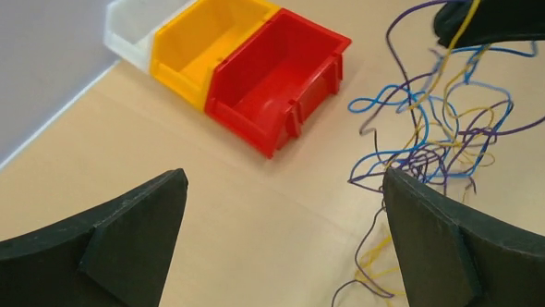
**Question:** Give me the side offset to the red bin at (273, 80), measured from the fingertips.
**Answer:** 2.9 cm to the left

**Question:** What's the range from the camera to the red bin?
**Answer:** 54.0 cm

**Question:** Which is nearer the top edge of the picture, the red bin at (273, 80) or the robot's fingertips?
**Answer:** the red bin at (273, 80)

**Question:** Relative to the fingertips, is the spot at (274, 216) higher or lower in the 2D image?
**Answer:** lower

